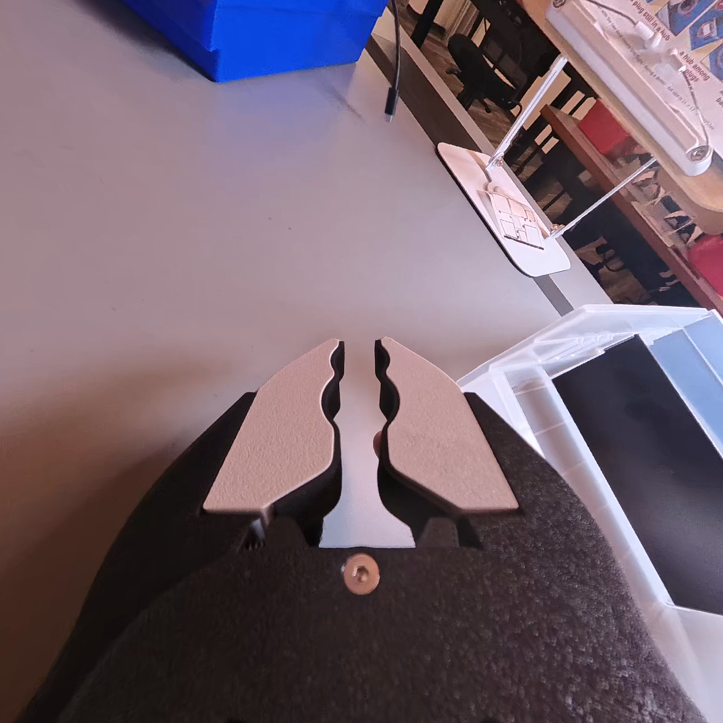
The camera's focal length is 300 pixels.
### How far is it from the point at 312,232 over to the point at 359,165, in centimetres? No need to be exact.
13 centimetres.

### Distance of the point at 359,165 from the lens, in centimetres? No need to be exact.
30 centimetres.

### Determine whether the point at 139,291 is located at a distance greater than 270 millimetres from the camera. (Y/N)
N.

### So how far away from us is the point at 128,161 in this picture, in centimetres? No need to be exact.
18 centimetres.

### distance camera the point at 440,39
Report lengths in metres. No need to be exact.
4.01 metres.

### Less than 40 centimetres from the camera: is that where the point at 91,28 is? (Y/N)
Y.

